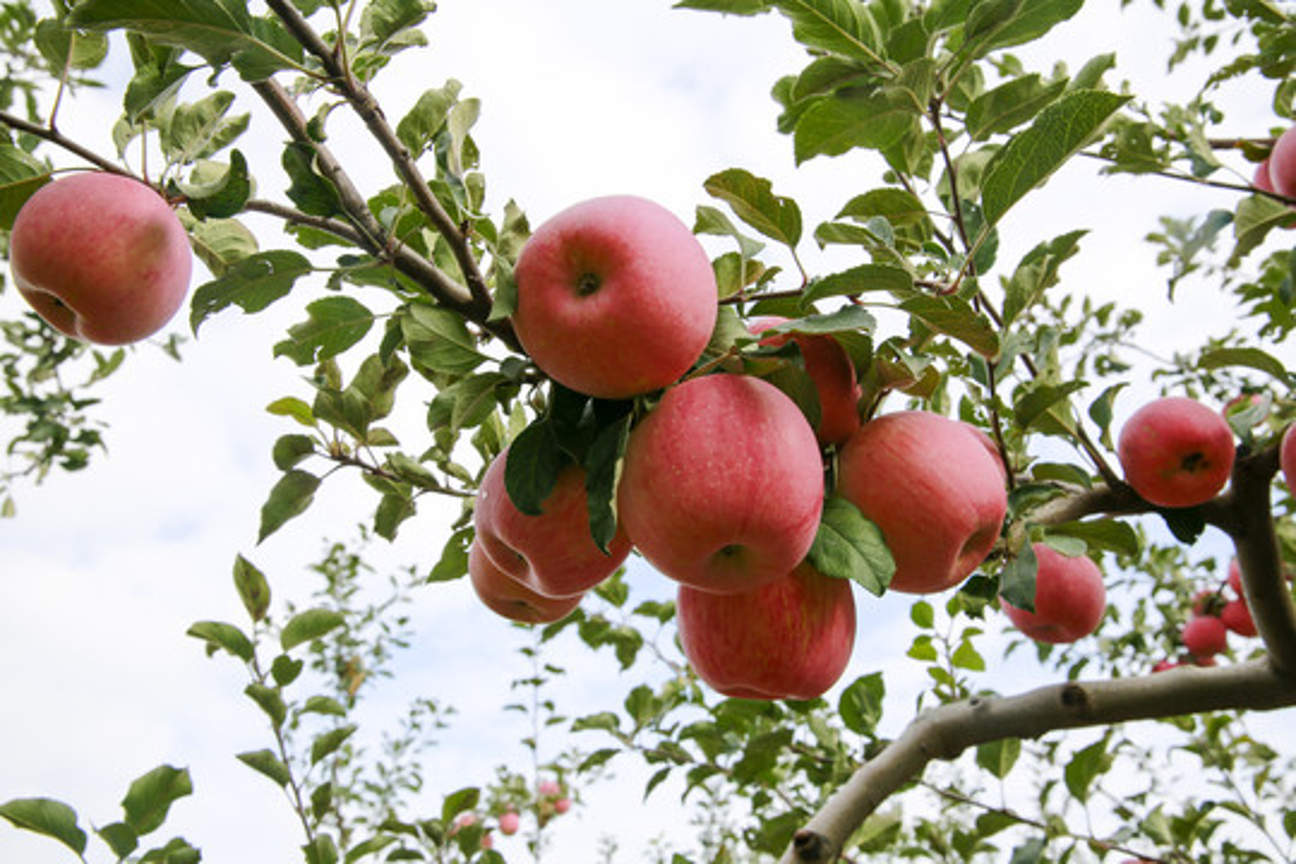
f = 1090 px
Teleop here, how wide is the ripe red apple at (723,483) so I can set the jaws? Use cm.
8.4
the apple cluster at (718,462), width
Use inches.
8.0
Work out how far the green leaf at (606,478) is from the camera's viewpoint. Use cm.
43.4
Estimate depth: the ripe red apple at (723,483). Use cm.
42.1
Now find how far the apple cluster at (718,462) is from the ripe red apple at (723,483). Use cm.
0.9
